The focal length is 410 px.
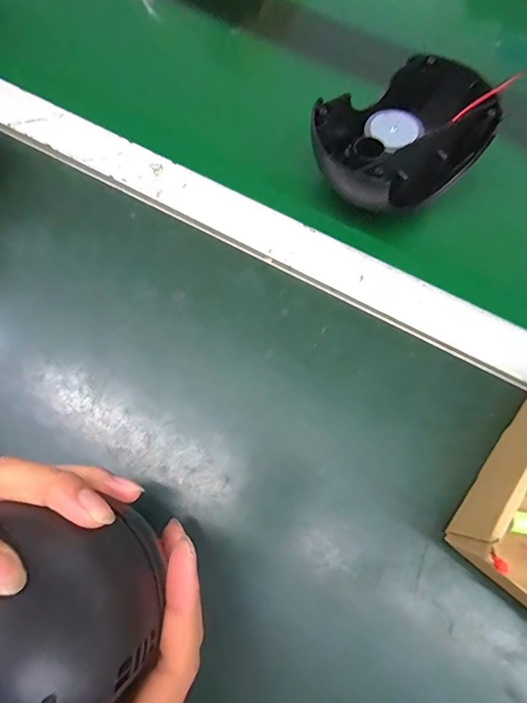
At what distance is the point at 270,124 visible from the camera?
2.130 ft

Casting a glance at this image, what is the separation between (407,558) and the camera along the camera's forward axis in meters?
0.260

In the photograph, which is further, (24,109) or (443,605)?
(24,109)

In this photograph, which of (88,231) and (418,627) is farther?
(88,231)

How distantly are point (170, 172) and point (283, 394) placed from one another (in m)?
0.208

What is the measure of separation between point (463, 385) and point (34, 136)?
404 millimetres

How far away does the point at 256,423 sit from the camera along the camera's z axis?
0.285 metres

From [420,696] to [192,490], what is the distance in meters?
0.189

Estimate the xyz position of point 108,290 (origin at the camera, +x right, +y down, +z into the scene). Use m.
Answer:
(-0.124, -0.049, 0.324)

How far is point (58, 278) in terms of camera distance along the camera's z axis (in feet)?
1.072

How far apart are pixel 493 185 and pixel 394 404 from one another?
0.639m

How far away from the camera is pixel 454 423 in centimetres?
28.7

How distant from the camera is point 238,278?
1.041ft

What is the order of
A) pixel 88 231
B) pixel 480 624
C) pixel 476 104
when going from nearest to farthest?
1. pixel 480 624
2. pixel 476 104
3. pixel 88 231

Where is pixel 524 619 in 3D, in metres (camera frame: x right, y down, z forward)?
(0.158, 0.162, 0.247)

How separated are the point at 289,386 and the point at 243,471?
0.223 ft

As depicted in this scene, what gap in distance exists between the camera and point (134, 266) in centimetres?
32.8

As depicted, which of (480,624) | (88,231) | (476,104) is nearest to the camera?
(480,624)

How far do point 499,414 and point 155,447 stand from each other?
24.2 centimetres

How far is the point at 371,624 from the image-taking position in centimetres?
25.3

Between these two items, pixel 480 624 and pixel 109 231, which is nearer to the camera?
pixel 480 624

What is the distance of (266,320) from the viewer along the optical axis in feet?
1.017

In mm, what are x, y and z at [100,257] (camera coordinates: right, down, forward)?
(-131, -76, 328)
